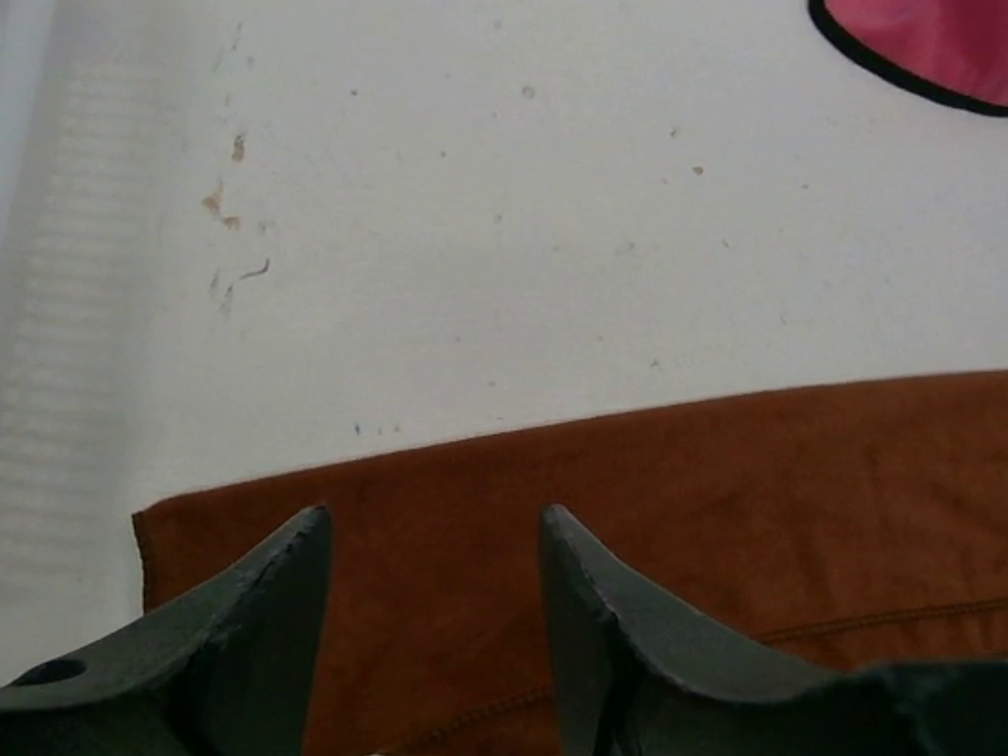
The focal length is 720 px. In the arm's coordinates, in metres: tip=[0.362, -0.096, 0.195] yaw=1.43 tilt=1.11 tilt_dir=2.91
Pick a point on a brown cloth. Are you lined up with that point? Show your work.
Brown cloth: pixel (858, 523)
Spot straight below the gripper: (375, 552)
Gap right in the image ≈ 0.250 m
Gap up in the image ≈ 0.016 m
Image right, in the arm's axes = (cos(yaw), sin(yaw)) = (cos(1.43), sin(1.43)) = (0.140, 0.990)
Image up, in the arm's axes = (-sin(yaw), cos(yaw)) = (-0.990, 0.140)
Move = gap right × image right + gap up × image up = 0.250 × (0.140, 0.990) + 0.016 × (-0.990, 0.140) = (0.019, 0.250) m
Goal = tip + move = (0.362, -0.096) + (0.019, 0.250) = (0.381, 0.154) m
Distance to move = √(0.019² + 0.250²) = 0.251 m
Lined up (within 0.02 m)? 0.251 ≥ 0.02, so no
